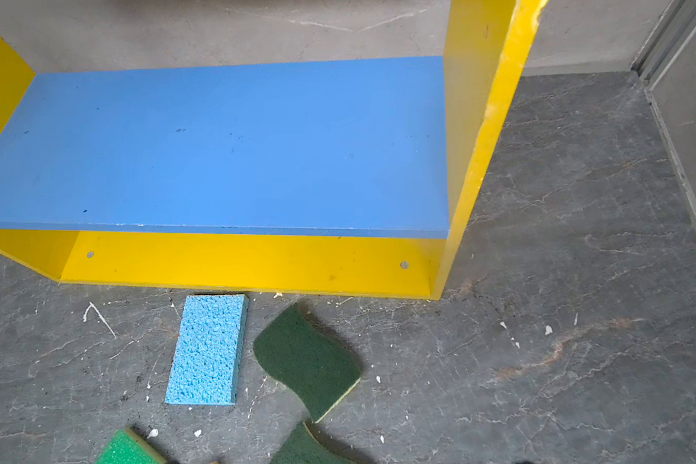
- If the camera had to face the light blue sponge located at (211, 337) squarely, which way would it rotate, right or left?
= left
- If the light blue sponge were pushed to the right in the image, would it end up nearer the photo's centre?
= yes
